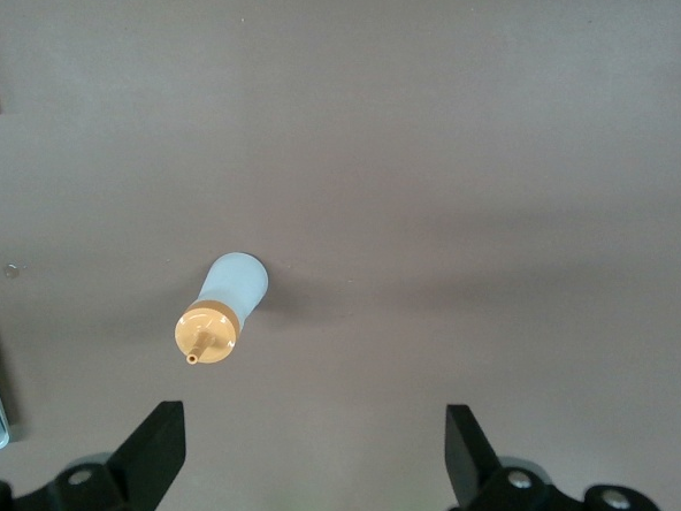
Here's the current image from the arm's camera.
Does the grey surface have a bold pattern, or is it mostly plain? It is mostly plain, with soft shadows and a few small specks.
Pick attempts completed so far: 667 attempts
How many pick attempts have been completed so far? So far, 667 attempts have been completed.
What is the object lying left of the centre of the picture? It is a squeeze bottle with a nozzle on its cap.
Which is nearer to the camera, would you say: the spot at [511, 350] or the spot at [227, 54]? spot at [227, 54]
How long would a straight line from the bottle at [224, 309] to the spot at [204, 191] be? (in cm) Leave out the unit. 17.7
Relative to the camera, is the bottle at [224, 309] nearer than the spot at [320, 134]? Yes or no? yes
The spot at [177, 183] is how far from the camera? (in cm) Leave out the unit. 50.9
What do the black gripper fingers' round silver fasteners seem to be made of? They seem to be made of metal.
